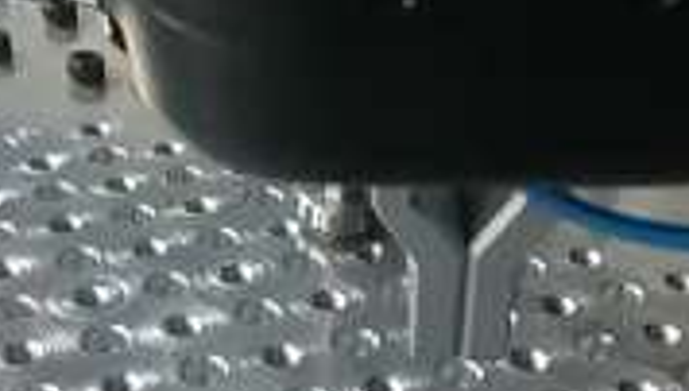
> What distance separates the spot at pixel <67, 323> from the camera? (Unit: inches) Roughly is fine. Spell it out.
eight inches
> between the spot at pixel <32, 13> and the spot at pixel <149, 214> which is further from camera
the spot at pixel <32, 13>
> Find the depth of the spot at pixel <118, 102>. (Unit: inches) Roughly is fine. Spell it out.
twelve inches
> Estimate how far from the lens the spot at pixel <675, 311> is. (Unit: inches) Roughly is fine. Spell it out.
nine inches
